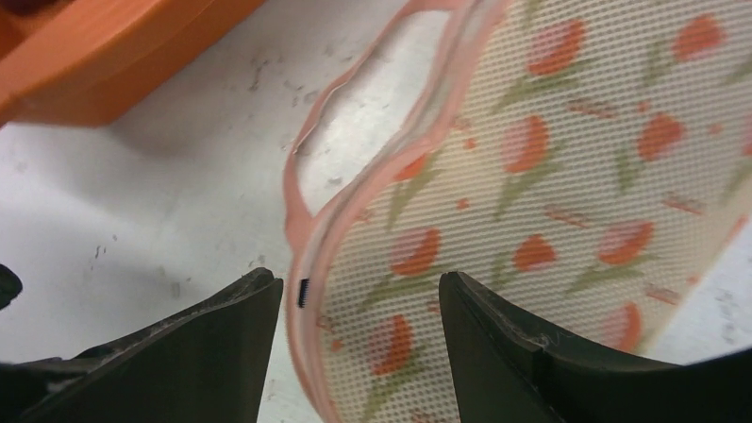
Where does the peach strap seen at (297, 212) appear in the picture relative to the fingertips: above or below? Above.
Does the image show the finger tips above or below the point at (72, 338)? Above.
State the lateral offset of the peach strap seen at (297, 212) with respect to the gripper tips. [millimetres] 40 mm to the left.
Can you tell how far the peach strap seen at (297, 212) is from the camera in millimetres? 258 mm.
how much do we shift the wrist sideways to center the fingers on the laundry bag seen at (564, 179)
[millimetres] 99 mm to the right.
